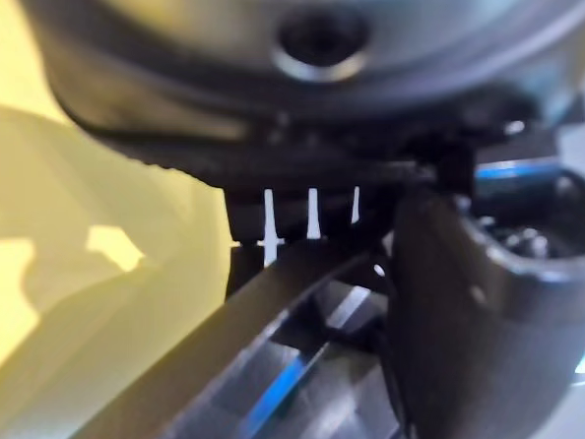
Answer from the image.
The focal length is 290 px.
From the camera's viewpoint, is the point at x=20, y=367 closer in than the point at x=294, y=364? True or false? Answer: False
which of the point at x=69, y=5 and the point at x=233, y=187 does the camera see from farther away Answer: The point at x=233, y=187
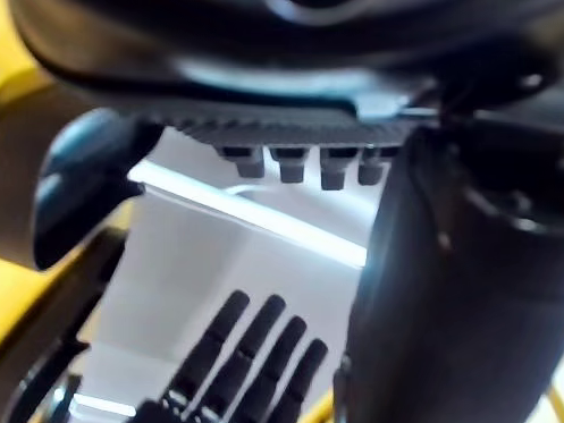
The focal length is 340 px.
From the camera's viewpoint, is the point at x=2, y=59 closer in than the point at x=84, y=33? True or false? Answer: False
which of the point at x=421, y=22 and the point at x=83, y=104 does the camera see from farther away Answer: The point at x=83, y=104
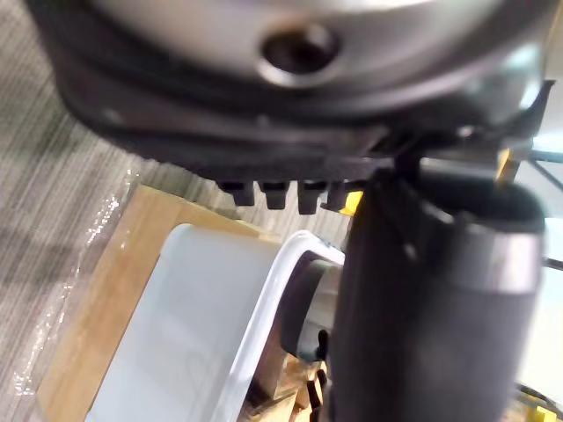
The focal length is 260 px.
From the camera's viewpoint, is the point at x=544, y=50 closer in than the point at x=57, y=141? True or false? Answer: True
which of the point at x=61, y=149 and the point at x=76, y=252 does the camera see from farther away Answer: The point at x=76, y=252
